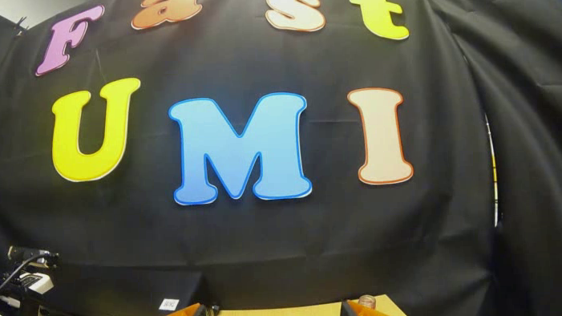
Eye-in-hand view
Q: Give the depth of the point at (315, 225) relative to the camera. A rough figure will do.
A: That's 62 cm.
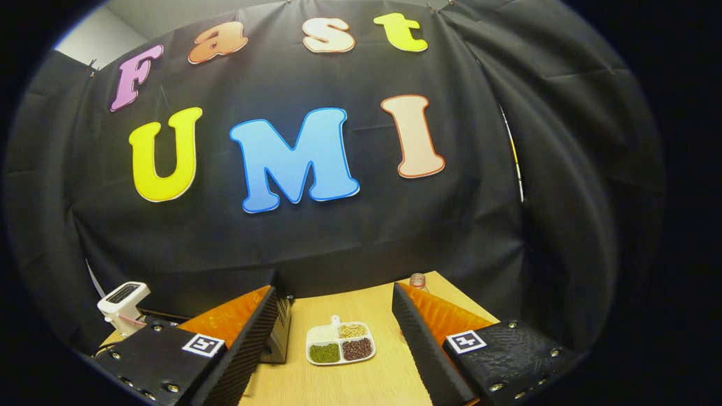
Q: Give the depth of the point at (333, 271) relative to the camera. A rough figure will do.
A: That's 66 cm.
